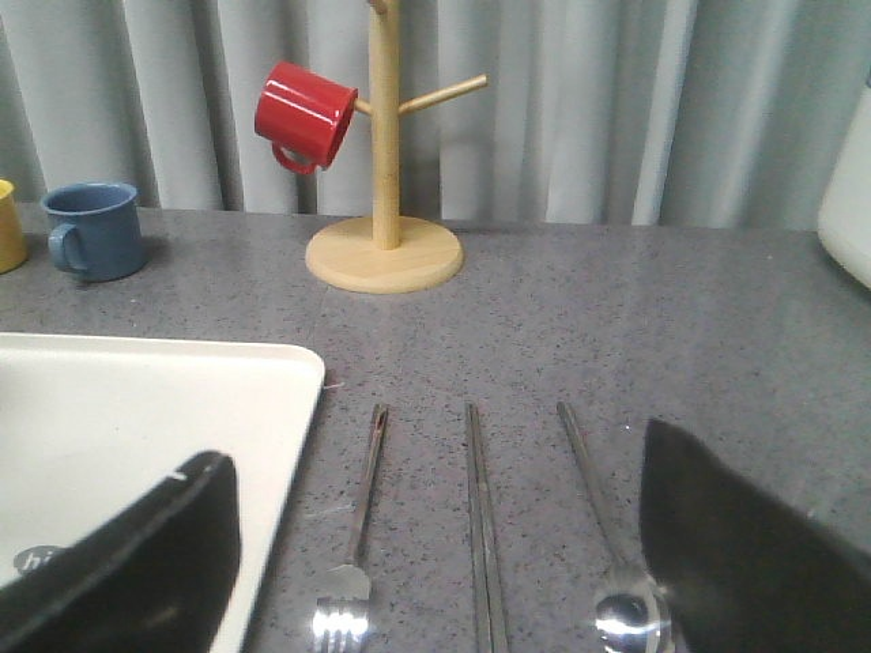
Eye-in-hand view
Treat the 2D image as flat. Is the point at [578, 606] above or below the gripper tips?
below
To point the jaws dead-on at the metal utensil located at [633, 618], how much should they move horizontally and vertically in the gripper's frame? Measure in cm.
right 9.1 cm; down 17.5 cm
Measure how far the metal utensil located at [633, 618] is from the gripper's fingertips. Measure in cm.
24.7 cm
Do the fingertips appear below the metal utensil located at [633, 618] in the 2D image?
no
